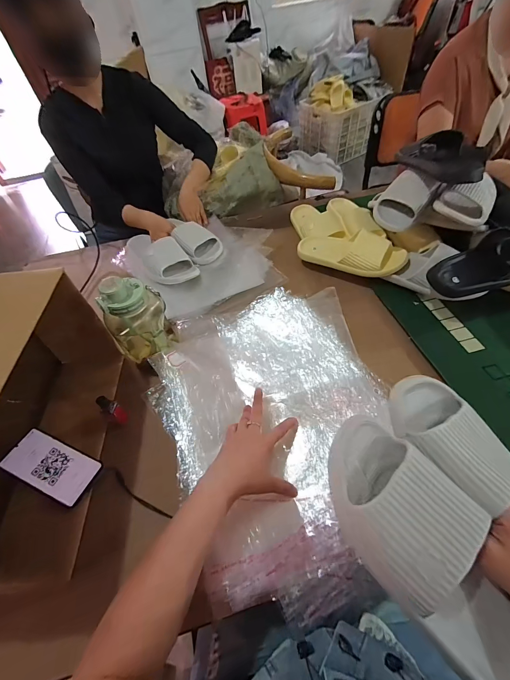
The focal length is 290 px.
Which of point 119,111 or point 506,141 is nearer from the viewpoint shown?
point 119,111

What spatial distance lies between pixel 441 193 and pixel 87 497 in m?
0.927

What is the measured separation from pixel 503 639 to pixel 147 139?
1342 millimetres

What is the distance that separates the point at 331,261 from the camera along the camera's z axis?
0.749 meters

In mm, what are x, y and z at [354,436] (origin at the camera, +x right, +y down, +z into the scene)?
(106, 103, 305)

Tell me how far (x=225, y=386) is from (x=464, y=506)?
378mm

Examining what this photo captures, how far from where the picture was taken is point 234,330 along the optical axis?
611mm

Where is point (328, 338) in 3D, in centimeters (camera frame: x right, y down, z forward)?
(14.4, -0.3, 56.0)

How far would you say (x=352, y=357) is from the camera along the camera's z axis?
1.753 feet

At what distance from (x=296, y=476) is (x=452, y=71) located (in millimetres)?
1247

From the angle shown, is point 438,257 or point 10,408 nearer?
point 10,408

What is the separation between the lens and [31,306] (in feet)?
1.630

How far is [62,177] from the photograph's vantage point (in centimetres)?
121.1

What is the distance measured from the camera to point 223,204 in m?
0.980

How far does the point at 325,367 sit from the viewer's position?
533 mm

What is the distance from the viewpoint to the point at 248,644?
19.89 inches

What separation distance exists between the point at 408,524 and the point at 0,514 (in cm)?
56.6

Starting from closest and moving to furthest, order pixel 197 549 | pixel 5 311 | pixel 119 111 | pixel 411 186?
pixel 197 549, pixel 5 311, pixel 411 186, pixel 119 111

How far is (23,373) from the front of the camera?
51.0 cm

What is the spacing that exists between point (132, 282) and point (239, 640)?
0.655 m

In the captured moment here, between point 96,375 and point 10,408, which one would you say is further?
point 96,375

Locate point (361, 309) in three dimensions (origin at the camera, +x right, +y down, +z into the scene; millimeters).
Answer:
(255, -72, 687)

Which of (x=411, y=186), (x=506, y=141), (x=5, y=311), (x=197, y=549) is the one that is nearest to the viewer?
(x=197, y=549)
